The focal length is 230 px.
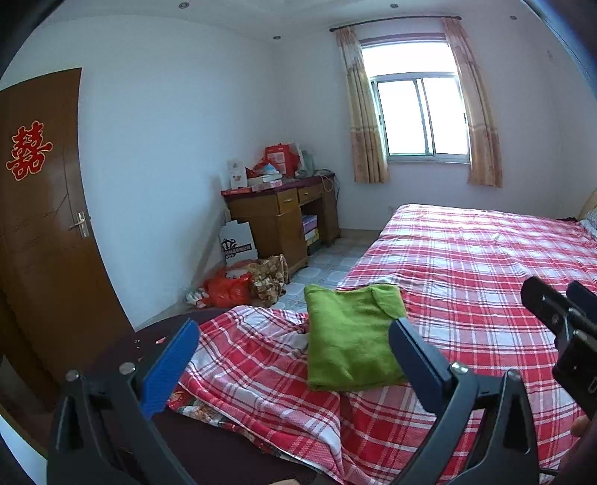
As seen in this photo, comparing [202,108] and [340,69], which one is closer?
[202,108]

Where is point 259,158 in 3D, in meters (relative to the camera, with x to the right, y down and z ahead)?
(-0.325, -0.977, 2.185)

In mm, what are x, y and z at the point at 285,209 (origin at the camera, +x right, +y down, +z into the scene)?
(-46, -339, 1729)

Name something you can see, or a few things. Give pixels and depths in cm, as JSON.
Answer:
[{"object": "green garment", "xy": [353, 336], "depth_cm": 35.5}, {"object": "red plaid sheet", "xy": [466, 269], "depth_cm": 54.9}]

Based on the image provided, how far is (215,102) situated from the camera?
1643 millimetres

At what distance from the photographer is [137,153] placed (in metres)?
1.199

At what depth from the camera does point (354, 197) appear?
7.867 feet

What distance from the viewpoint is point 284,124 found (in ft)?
7.987

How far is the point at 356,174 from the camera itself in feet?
7.188

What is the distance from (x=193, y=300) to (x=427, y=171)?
2405 millimetres

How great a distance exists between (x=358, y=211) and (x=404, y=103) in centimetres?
134.1

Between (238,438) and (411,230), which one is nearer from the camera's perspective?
(238,438)

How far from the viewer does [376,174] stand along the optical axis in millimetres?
2090

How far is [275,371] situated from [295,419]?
111mm

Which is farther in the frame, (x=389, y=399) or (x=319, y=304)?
(x=319, y=304)

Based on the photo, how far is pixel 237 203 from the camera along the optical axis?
1.840m

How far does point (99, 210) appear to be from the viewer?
3.406ft

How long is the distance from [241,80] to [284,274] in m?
1.989
